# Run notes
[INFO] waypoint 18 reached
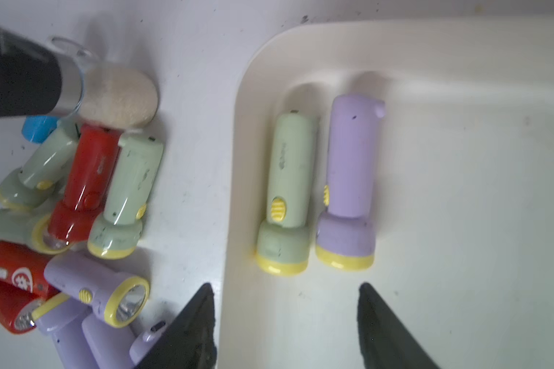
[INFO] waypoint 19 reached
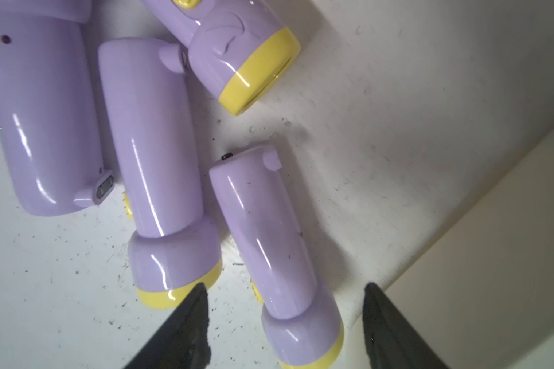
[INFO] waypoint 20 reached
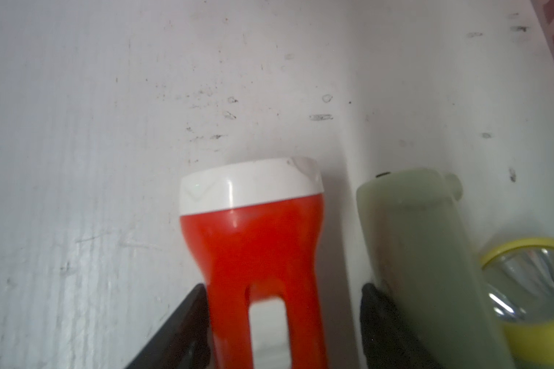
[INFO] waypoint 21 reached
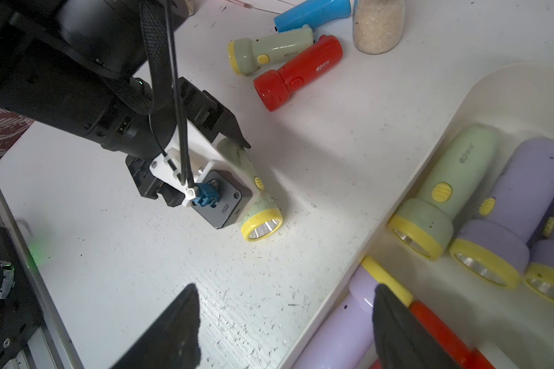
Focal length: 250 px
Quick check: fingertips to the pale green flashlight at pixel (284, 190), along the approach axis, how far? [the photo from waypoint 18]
9.8 centimetres.

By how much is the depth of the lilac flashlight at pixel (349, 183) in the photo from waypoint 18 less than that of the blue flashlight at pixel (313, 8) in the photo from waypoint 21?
16.2 centimetres.

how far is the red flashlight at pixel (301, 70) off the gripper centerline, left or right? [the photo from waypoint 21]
1.8 centimetres right.

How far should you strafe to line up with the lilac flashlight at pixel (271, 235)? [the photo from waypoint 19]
0.8 centimetres left.

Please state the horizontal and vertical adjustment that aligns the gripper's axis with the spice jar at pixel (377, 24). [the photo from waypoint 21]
10.5 centimetres right; 8.9 centimetres up.

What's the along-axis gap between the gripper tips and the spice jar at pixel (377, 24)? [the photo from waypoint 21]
26.2 centimetres.

